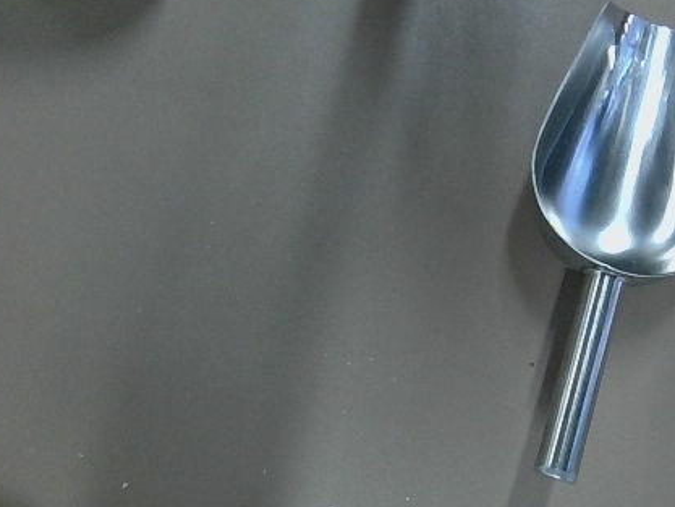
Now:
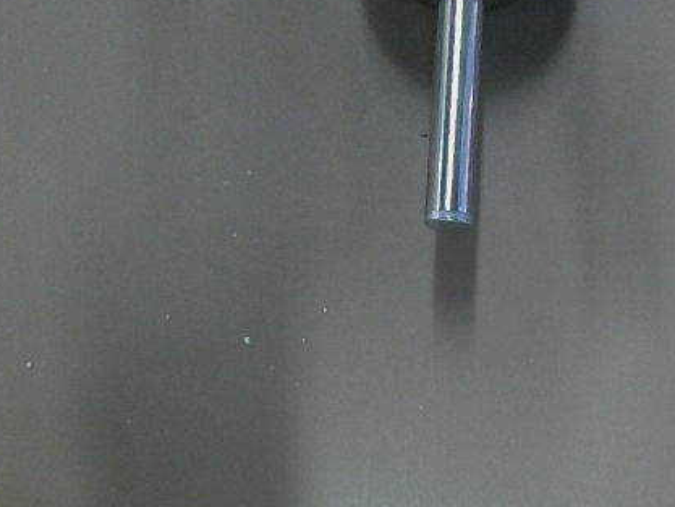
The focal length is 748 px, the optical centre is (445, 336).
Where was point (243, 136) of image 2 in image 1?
[375, 327]
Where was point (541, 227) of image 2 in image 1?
[614, 470]
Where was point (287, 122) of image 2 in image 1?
[416, 324]
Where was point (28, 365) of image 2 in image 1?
[124, 485]
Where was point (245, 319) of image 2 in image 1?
[334, 490]
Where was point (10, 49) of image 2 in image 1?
[186, 197]
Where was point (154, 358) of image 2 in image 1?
[243, 506]
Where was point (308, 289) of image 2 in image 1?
[397, 476]
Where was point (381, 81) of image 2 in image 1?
[506, 309]
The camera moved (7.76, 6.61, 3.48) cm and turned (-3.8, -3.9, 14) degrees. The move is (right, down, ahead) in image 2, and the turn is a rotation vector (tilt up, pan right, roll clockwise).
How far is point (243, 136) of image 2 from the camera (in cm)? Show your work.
Match in image 1: (375, 327)
Lens distortion: small
Corrected for the turn = (375, 327) rotated by (3.8, 3.9, -14) degrees = (419, 289)
Parallax in x = 419 - 243 = 176 px
Pixels from centre = 419 - 445 = -26 px
Depth = (focal length · move right - pixels from centre · move ahead) / parallax = (748 · 7.76 - (-26) · 3.48) / 176 = (5804.48 - (-90.48)) / 176 = 5894.96 / 176 = 33.5 cm
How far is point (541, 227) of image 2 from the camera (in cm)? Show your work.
Match in image 1: (614, 470)
Lens distortion: small
Corrected for the turn = (614, 470) rotated by (3.8, 3.9, -14) degrees = (688, 370)
Parallax in x = 688 - 541 = 147 px
Pixels from centre = 688 - 445 = 243 px
Depth = (focal length · move right - pixels from centre · move ahead) / parallax = (748 · 7.76 - 243 · 3.48) / 147 = (5804.48 - 845.64) / 147 = 4958.84 / 147 = 33.7 cm
